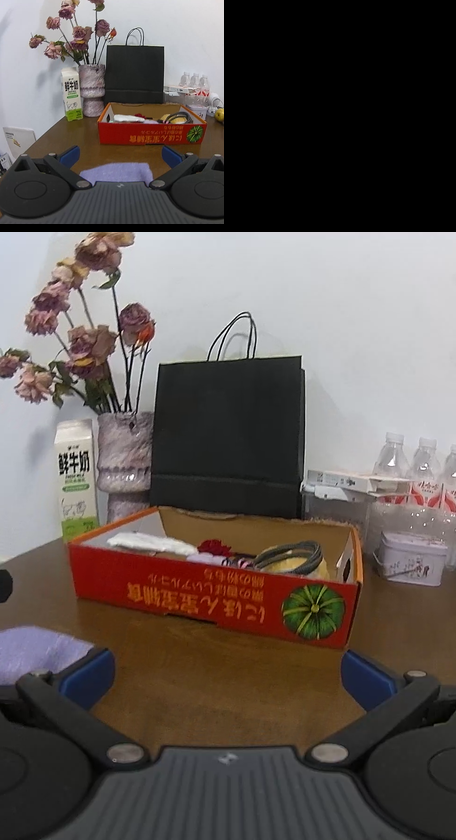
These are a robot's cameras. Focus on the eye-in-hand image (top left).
Prompt: Which of the two, the brown bench seen at 87,137 or the lilac cloth seen at 116,172, is further from the camera?
Response: the brown bench

Prompt: How far from the camera would you say the red cardboard box seen at 152,134 is? (in metres)
Response: ~0.336 meters

Prompt: Which has more distance from the camera: the point at 74,128 or the point at 132,166?
Response: the point at 74,128

Prompt: How far is the point at 112,179 from me, looking through this camera? (in metres)
Response: ~0.198 meters

Prompt: How far does the camera sit from the point at 119,129? (in metres)
Response: ~0.342 meters

Prompt: Is the point at 104,133 less than 0.2 meters out from the lens? (Y/N)
Response: N

